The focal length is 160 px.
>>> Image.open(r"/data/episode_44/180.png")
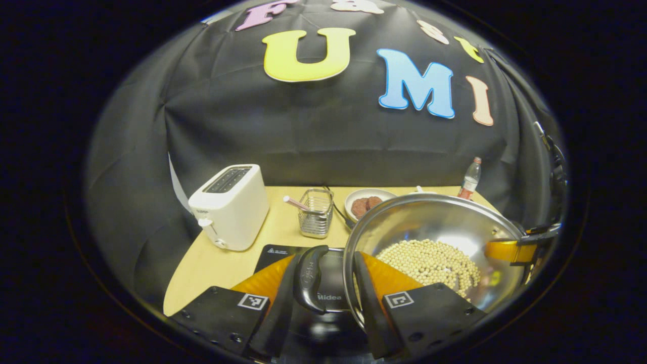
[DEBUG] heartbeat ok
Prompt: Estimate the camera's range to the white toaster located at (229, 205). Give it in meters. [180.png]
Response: 0.306m

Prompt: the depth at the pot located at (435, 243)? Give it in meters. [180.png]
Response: 0.201m

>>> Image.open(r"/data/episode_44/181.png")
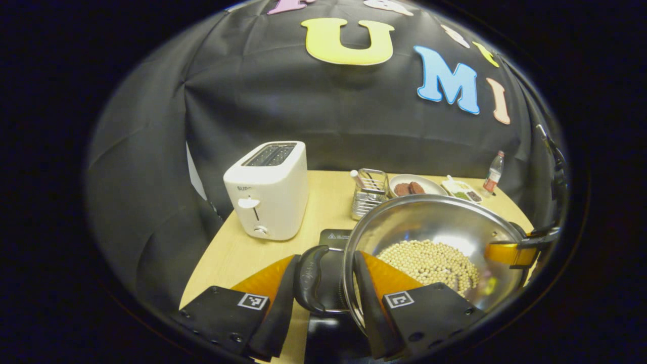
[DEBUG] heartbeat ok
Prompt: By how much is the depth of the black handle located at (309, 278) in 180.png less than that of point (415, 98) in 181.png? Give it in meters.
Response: 0.338m

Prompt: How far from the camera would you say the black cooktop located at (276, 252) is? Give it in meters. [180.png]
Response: 0.312m

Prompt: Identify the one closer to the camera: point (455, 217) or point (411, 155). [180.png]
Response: point (455, 217)

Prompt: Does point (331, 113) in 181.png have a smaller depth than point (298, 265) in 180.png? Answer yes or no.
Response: no

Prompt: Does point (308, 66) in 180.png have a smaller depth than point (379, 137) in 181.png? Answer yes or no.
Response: yes

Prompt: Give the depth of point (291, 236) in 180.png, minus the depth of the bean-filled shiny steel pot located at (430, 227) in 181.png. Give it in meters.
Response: 0.210m

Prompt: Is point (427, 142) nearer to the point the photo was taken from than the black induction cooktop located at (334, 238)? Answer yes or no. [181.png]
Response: no

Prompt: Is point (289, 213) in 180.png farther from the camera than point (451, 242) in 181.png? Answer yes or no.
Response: yes

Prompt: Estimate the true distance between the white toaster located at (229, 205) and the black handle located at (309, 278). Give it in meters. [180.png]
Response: 0.283m

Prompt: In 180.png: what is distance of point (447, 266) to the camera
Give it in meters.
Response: 0.150m

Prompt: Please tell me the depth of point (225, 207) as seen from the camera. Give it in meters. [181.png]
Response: 0.762m

